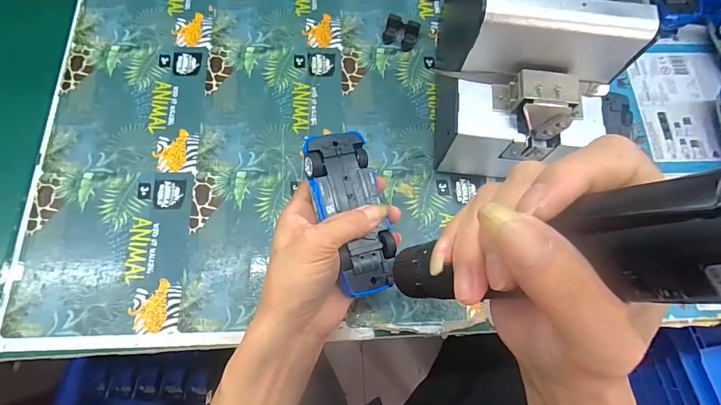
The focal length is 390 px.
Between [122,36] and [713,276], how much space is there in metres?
0.508

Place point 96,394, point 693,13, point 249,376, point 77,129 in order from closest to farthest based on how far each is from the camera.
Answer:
point 249,376
point 77,129
point 693,13
point 96,394

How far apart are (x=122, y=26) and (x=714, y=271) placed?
1.696 ft

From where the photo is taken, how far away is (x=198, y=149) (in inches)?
14.86

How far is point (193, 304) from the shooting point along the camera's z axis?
0.332 metres

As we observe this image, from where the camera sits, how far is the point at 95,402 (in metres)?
0.819

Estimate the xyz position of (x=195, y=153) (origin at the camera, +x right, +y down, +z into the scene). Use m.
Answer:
(-0.161, -0.048, 0.377)

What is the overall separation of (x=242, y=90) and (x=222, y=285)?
200 millimetres

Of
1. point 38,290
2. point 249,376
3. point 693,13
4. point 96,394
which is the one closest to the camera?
point 249,376

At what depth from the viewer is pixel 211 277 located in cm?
34.1

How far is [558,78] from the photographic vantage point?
0.985 feet

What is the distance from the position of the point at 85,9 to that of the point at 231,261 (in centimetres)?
33.1

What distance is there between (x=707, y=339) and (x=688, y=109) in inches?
11.76

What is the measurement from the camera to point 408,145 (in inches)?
15.33

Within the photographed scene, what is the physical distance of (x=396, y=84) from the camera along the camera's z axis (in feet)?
1.352

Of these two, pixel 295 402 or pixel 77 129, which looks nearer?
pixel 295 402

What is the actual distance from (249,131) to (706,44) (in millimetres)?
513

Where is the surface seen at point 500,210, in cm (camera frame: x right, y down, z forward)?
(4.7, 0.3, 13.0)

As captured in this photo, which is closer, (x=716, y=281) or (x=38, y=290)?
(x=716, y=281)

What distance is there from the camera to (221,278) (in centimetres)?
34.1

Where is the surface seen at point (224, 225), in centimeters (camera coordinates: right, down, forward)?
(-12.5, 2.1, 35.5)

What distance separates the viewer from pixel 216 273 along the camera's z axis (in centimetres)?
34.2

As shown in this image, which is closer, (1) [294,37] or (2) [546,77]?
(2) [546,77]
